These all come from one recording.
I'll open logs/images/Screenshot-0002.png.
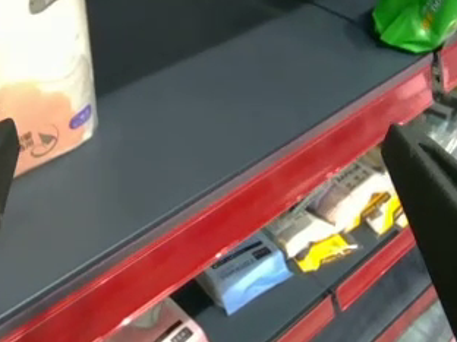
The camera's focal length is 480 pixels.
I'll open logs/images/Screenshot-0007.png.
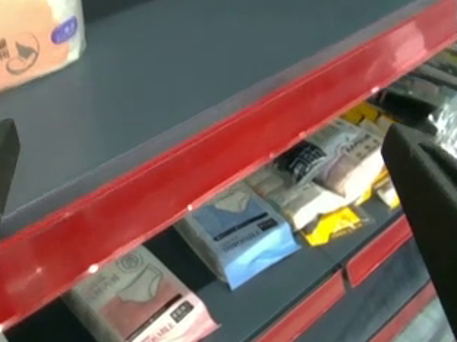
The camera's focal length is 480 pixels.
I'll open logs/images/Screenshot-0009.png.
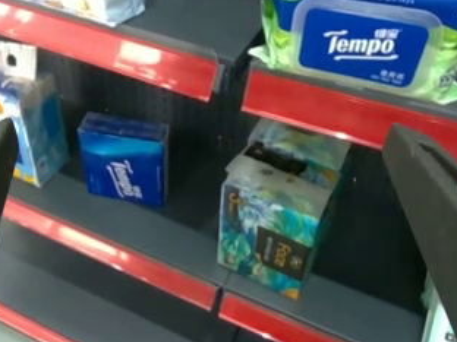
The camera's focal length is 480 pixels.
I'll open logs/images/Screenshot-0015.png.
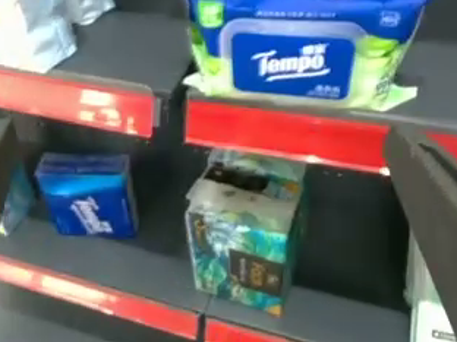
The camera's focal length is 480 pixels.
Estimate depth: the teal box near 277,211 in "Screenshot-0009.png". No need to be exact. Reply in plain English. The teal box near 277,211 in "Screenshot-0009.png" lies at roughly 64 cm from the camera.
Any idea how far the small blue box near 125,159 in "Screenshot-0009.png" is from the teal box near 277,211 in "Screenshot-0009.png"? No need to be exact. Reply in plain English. The teal box near 277,211 in "Screenshot-0009.png" lies at a distance from the small blue box near 125,159 in "Screenshot-0009.png" of about 31 cm.
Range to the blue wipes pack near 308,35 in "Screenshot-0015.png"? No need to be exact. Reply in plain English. From the lens, the blue wipes pack near 308,35 in "Screenshot-0015.png" is about 38 cm away.
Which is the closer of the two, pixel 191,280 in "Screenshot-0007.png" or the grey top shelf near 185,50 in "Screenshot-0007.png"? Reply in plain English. Of pixel 191,280 in "Screenshot-0007.png" and the grey top shelf near 185,50 in "Screenshot-0007.png", nearest the camera position is the grey top shelf near 185,50 in "Screenshot-0007.png".
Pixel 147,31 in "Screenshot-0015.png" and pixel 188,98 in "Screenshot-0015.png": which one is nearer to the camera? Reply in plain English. Measured from the camera, the closer of pixel 147,31 in "Screenshot-0015.png" and pixel 188,98 in "Screenshot-0015.png" is pixel 188,98 in "Screenshot-0015.png".
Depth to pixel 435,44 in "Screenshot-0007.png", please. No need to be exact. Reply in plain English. Pixel 435,44 in "Screenshot-0007.png" has a depth from the camera of 42 cm.
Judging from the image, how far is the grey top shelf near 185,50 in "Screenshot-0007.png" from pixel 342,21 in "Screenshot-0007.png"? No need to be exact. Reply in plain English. The Euclidean distance from the grey top shelf near 185,50 in "Screenshot-0007.png" to pixel 342,21 in "Screenshot-0007.png" measures 12 cm.
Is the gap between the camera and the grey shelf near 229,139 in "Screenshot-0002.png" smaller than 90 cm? Yes.
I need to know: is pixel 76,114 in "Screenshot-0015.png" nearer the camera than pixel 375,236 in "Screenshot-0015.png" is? Yes.
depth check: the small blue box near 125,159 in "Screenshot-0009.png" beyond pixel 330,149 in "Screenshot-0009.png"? Yes.
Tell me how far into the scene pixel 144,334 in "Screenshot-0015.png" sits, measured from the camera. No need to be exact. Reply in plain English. Pixel 144,334 in "Screenshot-0015.png" is at a depth of 117 cm.
